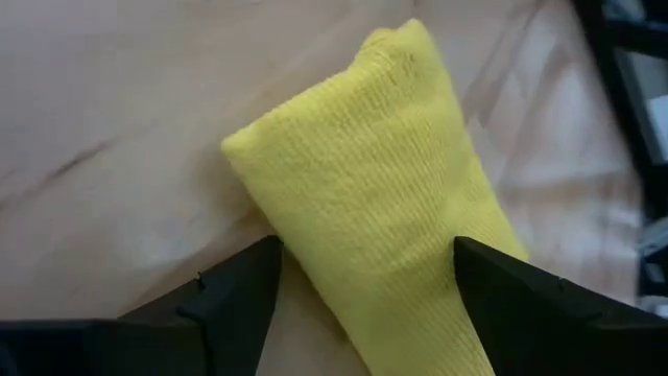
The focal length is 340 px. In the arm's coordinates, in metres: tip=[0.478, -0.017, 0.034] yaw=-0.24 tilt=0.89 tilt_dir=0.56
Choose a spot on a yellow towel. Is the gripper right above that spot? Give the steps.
Yellow towel: at (356, 163)
Spot straight below the gripper: (368, 249)
Gap right in the image ≈ -0.019 m
Gap up in the image ≈ 0.022 m
Image right, in the arm's axes = (cos(yaw), sin(yaw)) = (cos(-0.24), sin(-0.24)) = (0.971, -0.238)
Image up, in the arm's axes = (-sin(yaw), cos(yaw)) = (0.238, 0.971)
Move = gap right × image right + gap up × image up = -0.019 × (0.971, -0.238) + 0.022 × (0.238, 0.971) = (-0.013, 0.026) m
Target = tip + move = (0.478, -0.017) + (-0.013, 0.026) = (0.465, 0.009) m
Length of the move = √((-0.013)² + 0.026²) = 0.029 m
Lined up (within 0.02 m)? 0.029 ≥ 0.02, so no
